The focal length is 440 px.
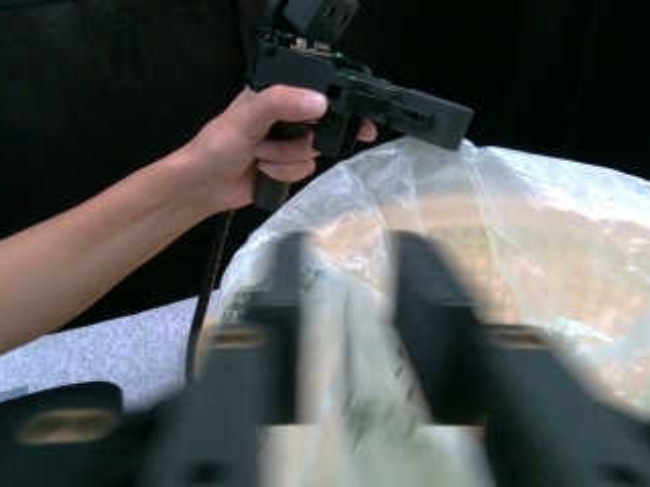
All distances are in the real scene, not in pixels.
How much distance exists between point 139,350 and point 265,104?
133.0 centimetres

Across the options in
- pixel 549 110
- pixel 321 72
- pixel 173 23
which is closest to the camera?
pixel 321 72

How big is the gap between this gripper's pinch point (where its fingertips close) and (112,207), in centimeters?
28.1

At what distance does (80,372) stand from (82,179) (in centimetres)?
63.1

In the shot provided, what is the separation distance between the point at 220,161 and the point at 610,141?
4.805ft

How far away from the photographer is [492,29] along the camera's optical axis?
1.28m

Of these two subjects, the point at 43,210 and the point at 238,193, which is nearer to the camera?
the point at 238,193

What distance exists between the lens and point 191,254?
134.5 cm

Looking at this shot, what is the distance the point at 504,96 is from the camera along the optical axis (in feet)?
4.53

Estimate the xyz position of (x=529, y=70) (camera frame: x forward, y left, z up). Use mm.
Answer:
(1359, -622, 531)

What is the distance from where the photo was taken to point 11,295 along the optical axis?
0.33m

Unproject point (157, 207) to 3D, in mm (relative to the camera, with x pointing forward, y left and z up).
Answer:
(336, 129, 27)

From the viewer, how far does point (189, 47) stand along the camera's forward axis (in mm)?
1068

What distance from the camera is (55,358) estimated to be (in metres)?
1.39

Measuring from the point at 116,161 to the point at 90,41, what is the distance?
287mm

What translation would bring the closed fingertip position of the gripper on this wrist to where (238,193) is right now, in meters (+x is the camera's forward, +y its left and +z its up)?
(0.232, 0.073, 0.045)

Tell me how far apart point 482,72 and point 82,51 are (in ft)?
3.56

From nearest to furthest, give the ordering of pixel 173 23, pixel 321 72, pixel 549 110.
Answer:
pixel 321 72
pixel 173 23
pixel 549 110

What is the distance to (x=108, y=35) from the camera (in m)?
1.00

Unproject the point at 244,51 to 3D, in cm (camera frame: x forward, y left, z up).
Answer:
(111.2, 20.4, 48.8)

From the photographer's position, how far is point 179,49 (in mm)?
1065

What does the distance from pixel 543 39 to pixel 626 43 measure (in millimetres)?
216

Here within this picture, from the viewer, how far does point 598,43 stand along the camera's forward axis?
1308mm

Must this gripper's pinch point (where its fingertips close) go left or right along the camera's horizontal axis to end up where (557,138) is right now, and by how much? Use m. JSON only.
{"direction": "right", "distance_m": 0.768}

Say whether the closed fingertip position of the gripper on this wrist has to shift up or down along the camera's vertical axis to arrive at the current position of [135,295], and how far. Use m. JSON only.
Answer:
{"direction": "down", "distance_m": 0.155}

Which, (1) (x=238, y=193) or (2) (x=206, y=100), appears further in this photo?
(2) (x=206, y=100)
